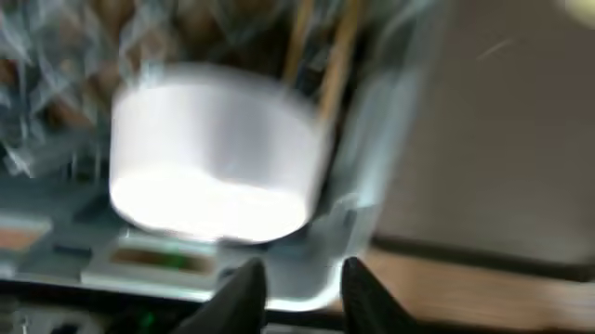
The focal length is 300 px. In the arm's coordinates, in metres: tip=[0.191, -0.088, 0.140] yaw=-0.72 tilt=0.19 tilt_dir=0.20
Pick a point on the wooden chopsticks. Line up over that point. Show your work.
Wooden chopsticks: at (339, 60)
Spot straight below the gripper: (286, 210)
Error right in the image ≈ 0.038 m
Error up in the image ≈ 0.068 m
Image right, in the arm's axes = (cos(yaw), sin(yaw)) = (cos(-0.72), sin(-0.72)) = (0.752, -0.659)
Image up, in the arm's axes = (-sin(yaw), cos(yaw)) = (0.659, 0.752)
Move = error right × image right + error up × image up = 0.038 × (0.752, -0.659) + 0.068 × (0.659, 0.752) = (0.073, 0.026) m
New position = tip + move = (0.191, -0.088) + (0.073, 0.026) = (0.264, -0.062) m
Distance to move = √(0.073² + 0.026²) = 0.077 m
Lined up before moving (within 0.02 m)? 0.077 ≥ 0.02, so no
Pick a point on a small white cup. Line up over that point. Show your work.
Small white cup: at (214, 159)
Spot straight below the gripper: (286, 210)
Error right in the image ≈ -0.029 m
Error up in the image ≈ 0.027 m
Image right, in the arm's axes = (cos(yaw), sin(yaw)) = (cos(-0.72), sin(-0.72)) = (0.752, -0.659)
Image up, in the arm's axes = (-sin(yaw), cos(yaw)) = (0.659, 0.752)
Move = error right × image right + error up × image up = -0.029 × (0.752, -0.659) + 0.027 × (0.659, 0.752) = (-0.004, 0.039) m
New position = tip + move = (0.191, -0.088) + (-0.004, 0.039) = (0.187, -0.049) m
Distance to move = √((-0.004)² + 0.039²) = 0.039 m
Lined up before moving (within 0.02 m)? 0.039 ≥ 0.02, so no
